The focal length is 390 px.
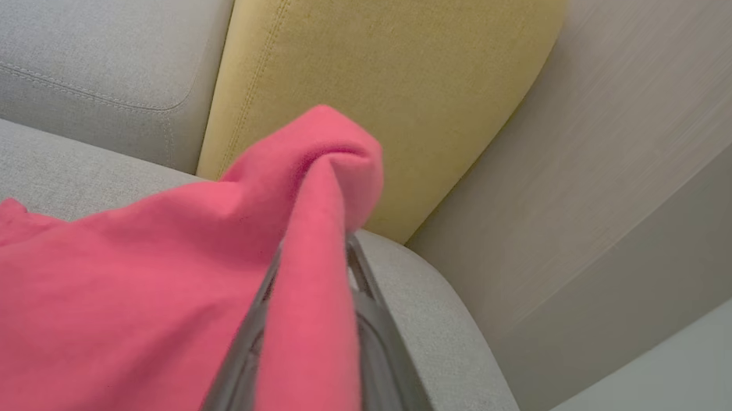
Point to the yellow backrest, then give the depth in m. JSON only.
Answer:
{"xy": [377, 33], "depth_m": 0.360}

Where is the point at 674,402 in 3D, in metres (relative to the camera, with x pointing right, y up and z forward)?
(0.368, -0.235, 0.488)

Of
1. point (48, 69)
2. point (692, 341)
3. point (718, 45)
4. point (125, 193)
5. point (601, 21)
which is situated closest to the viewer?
point (125, 193)

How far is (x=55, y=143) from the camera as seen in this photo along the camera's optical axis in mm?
265

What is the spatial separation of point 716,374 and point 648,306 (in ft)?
0.43

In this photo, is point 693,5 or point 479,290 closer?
point 693,5

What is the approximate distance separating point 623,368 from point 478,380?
0.34 meters

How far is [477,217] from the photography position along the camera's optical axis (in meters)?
0.49

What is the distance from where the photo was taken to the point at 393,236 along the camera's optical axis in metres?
0.54

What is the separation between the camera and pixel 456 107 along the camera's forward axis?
42.6 cm

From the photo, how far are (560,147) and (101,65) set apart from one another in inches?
20.29

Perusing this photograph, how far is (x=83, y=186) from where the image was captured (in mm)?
238

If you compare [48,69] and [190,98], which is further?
[190,98]

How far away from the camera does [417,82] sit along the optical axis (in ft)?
1.30

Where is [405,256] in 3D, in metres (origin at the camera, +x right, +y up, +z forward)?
(0.041, -0.054, 0.419)

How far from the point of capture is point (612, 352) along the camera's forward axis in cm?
49.7

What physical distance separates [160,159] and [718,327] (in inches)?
27.12

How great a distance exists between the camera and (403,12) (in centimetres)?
35.4

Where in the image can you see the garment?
(87,306)
